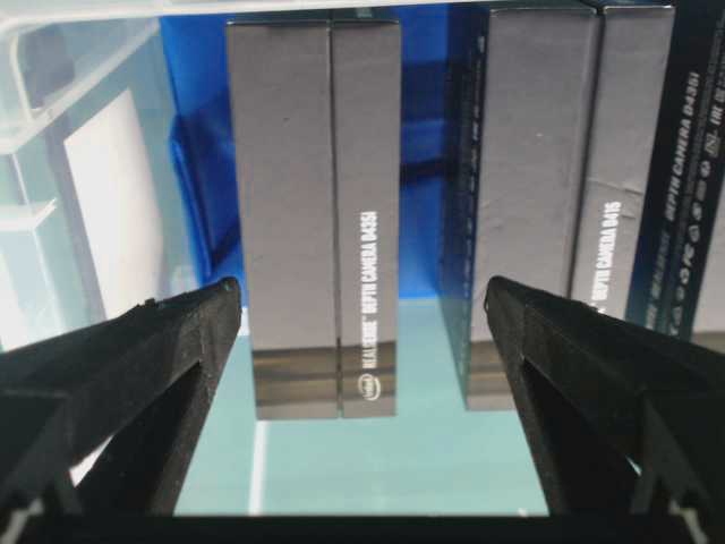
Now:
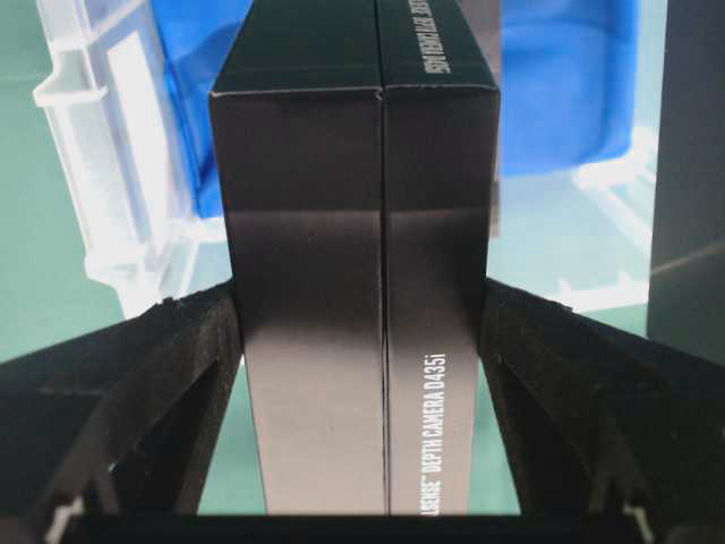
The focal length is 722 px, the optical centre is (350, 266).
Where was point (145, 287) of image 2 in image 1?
hidden
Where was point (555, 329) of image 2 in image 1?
on the gripper
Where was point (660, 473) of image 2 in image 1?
on the gripper
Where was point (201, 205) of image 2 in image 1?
hidden
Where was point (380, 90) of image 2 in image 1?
moved
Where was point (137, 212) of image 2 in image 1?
hidden
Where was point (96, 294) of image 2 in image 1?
hidden
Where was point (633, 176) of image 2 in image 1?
out of view
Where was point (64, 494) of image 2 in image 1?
on the gripper
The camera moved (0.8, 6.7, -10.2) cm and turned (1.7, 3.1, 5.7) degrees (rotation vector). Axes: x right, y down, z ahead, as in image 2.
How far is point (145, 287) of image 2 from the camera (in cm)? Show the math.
Match in image 1: hidden, so can't triangulate
Depth ≈ 31.7 cm
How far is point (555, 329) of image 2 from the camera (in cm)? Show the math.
Match in image 1: it moves with the camera, so can't triangulate
Depth ≈ 12.1 cm
